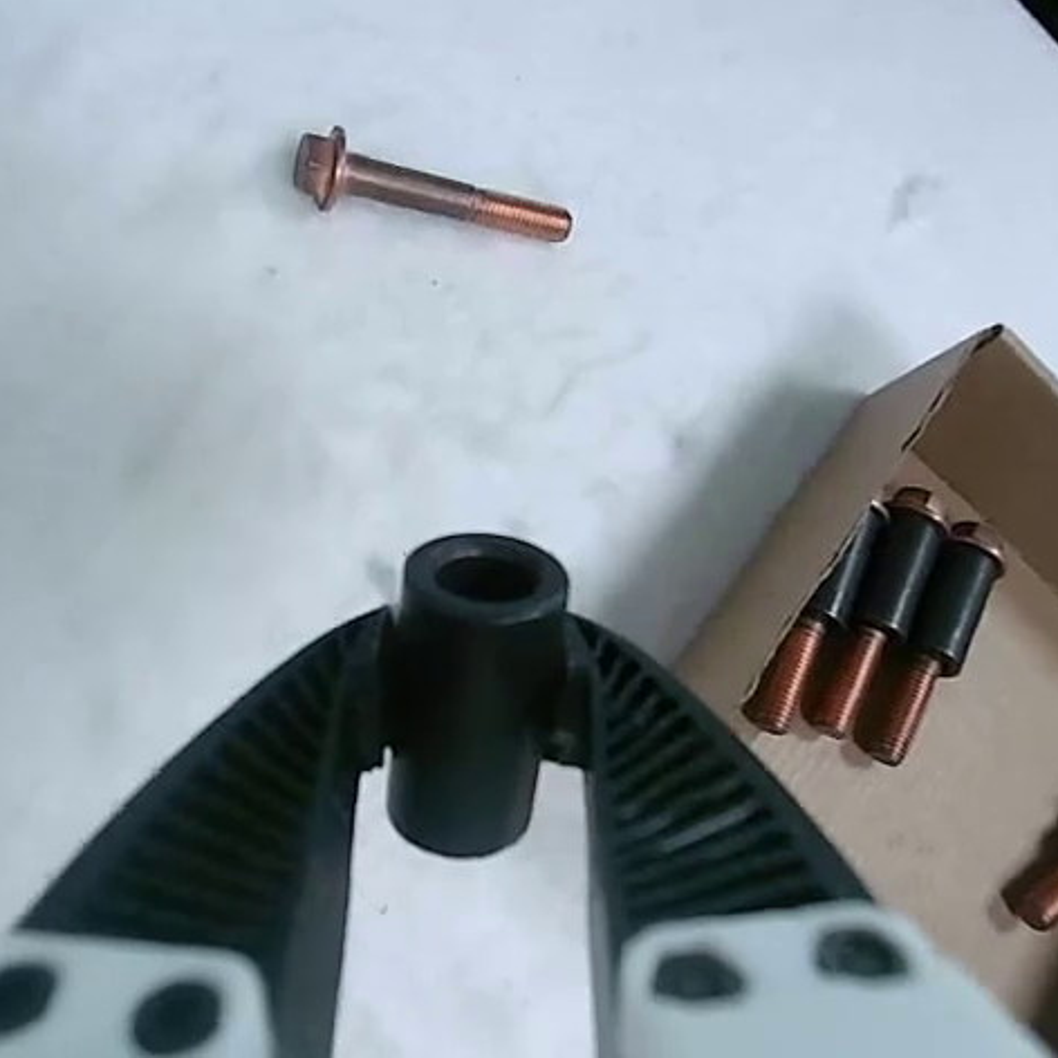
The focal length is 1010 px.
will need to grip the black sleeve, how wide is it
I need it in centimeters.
2.2 centimetres
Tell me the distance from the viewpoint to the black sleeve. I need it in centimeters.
12.0 centimetres
